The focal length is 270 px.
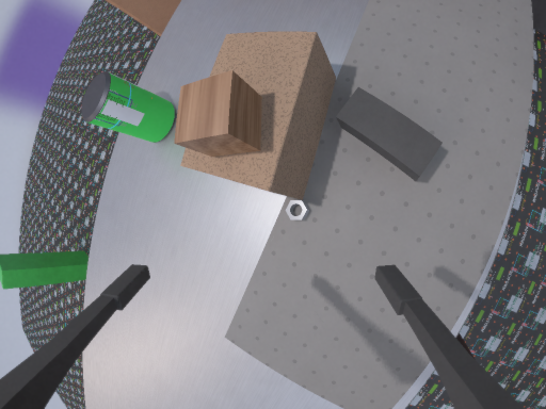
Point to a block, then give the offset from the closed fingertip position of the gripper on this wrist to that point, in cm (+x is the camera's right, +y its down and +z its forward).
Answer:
(388, 132), offset (10.5, -9.2, 9.7)

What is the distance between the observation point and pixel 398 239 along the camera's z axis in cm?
22.7

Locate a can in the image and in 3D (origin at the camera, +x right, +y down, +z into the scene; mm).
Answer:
(127, 109), at (-173, -114, 270)

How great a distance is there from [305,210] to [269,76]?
12.8 cm

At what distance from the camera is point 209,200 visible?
1.025 feet

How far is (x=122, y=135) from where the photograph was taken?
40.0 cm

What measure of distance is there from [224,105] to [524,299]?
1319 millimetres

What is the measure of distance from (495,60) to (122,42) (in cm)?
281.2

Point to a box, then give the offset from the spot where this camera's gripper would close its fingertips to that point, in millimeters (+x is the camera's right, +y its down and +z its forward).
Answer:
(285, 111), offset (15, -100, 79)

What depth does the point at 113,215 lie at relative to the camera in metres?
0.40

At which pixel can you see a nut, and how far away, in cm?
(291, 208), 26.4 cm

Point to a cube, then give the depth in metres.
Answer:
[219, 116], 0.158 metres

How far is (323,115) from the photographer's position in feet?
0.83

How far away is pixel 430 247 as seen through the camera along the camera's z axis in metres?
0.21

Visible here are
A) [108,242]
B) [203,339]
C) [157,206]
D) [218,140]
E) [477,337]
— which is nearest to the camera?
[218,140]

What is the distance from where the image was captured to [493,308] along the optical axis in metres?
0.78

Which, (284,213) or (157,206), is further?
(157,206)

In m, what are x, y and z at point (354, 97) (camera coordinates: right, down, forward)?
(0.074, -0.097, 0.220)

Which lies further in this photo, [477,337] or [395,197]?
[477,337]

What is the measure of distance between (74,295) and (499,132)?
9.789 ft

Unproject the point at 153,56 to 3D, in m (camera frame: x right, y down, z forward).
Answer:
(-0.213, -0.262, 0.388)

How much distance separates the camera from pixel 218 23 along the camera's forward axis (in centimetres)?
33.3
